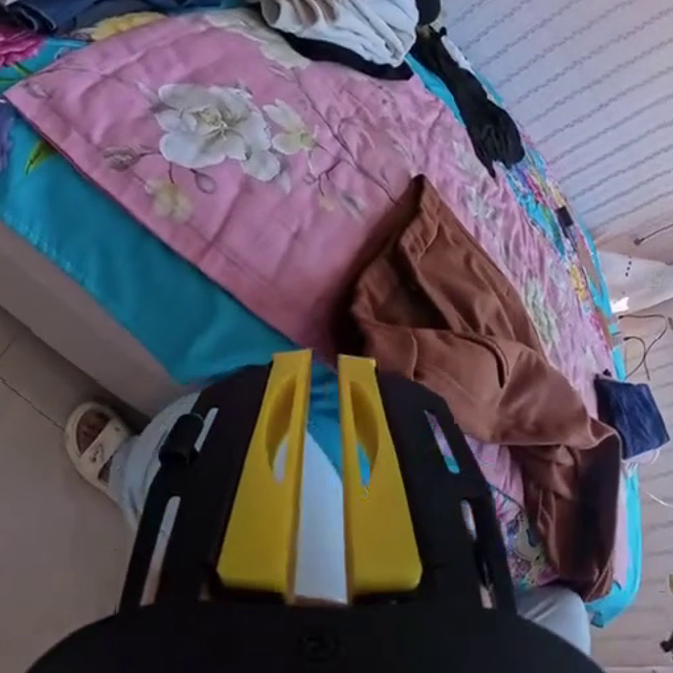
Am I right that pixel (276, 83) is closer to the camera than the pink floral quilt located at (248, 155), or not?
No.

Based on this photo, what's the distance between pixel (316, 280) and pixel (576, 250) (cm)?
154.7

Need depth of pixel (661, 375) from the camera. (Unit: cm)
169.9

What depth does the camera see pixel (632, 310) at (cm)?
199.7

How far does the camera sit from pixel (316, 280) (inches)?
13.0

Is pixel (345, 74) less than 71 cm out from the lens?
Yes.

